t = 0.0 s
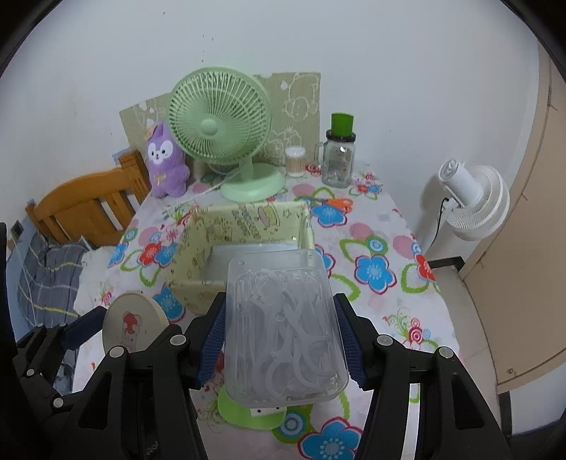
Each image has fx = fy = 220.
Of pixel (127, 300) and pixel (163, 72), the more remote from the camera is pixel (163, 72).
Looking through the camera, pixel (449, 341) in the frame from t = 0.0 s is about 10 in away.
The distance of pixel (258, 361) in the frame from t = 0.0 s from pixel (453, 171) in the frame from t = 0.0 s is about 28 in.
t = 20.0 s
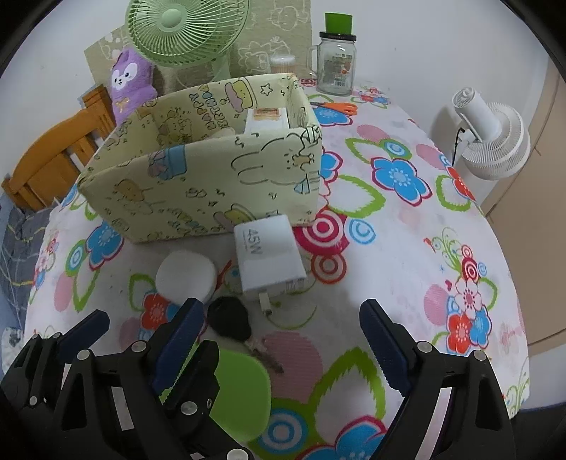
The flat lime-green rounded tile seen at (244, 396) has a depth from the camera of 5 in.
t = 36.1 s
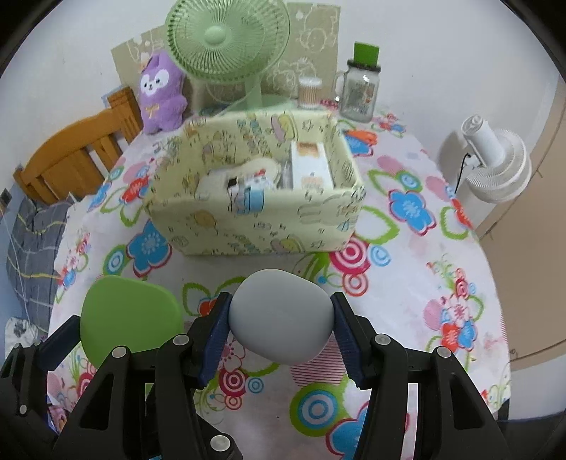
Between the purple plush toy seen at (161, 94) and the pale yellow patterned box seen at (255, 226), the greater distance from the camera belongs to the purple plush toy.
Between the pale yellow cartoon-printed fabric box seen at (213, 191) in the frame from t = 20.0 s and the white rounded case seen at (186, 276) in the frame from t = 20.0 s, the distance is 3 in.
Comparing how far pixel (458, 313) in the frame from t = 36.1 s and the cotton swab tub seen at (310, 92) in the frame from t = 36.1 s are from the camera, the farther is the cotton swab tub seen at (310, 92) in the frame from t = 36.1 s.
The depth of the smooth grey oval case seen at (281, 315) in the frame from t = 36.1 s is 4 in.
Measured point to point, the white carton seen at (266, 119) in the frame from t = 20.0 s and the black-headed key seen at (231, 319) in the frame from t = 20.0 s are 7 in apart.
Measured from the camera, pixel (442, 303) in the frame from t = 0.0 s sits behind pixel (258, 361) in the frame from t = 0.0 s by 8 in.
